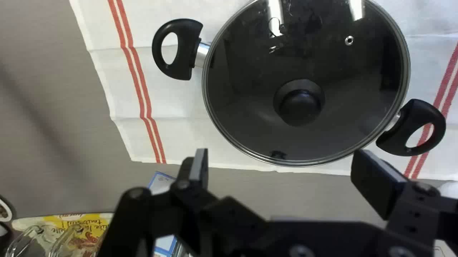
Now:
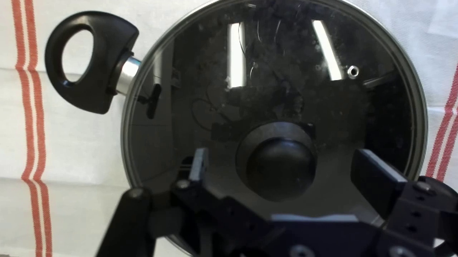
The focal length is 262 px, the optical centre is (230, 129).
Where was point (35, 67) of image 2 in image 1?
[133, 45]
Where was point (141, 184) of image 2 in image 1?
[218, 120]
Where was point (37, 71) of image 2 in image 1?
[134, 47]
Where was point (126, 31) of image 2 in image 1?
[195, 27]
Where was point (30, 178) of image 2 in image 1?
[145, 117]
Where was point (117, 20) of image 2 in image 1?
[190, 21]
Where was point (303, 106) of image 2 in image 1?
[315, 67]
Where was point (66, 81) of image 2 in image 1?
[166, 65]
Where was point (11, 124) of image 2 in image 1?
[125, 83]
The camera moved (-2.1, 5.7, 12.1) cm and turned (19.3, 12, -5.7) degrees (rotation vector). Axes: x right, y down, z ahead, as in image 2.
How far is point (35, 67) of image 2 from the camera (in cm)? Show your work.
In image 1: (133, 45)
Lens distortion: small
Without the rotation = (133, 45) rotated by (-19.3, -12, 5.7) degrees = (77, 120)
Disparity in y = 120 - 67 = 53 px
Pixels from centre = 120 - 129 = -9 px
Depth = (focal length × move down - pixels from centre × move ahead) / disparity = (262 × 5.7 - (-9) × 12.1) / 53 = (1493.4 - (-108.9)) / 53 = 1602.3 / 53 = 30.2 cm
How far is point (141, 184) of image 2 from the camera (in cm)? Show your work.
In image 1: (218, 120)
Lens distortion: small
Without the rotation = (218, 120) rotated by (-19.3, -12, 5.7) degrees = (156, 208)
Disparity in y = 208 - 184 = 24 px
Pixels from centre = 208 - 129 = 79 px
Depth = (focal length × move down - pixels from centre × move ahead) / disparity = (262 × 5.7 - 79 × 12.1) / 24 = (1493.4 - 955.9) / 24 = 537.5 / 24 = 22.4 cm
